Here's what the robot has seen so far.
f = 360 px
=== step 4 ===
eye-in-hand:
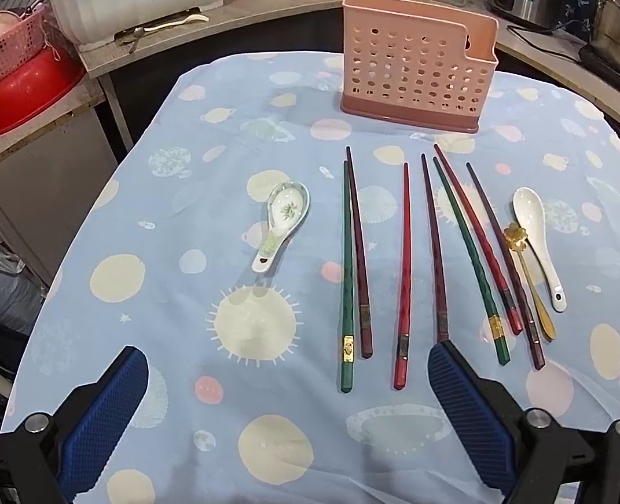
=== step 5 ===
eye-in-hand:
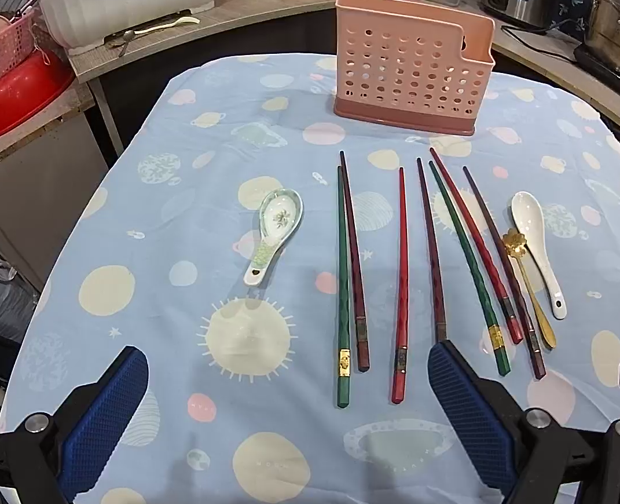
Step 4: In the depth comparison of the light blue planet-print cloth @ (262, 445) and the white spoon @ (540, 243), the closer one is the light blue planet-print cloth.
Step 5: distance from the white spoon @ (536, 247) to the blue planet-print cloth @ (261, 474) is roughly 30.7 cm
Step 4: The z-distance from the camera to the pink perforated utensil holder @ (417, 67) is 35.8 cm.
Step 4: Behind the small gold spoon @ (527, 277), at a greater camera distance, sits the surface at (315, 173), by 8.0 cm.
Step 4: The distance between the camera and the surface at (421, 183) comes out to 35.5 cm.
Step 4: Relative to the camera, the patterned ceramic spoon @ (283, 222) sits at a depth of 32.0 cm.
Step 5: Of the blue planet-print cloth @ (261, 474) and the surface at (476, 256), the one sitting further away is the surface at (476, 256).
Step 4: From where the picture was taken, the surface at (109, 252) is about 29.9 cm away.
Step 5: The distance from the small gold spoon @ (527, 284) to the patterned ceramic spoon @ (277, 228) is 23.3 cm.
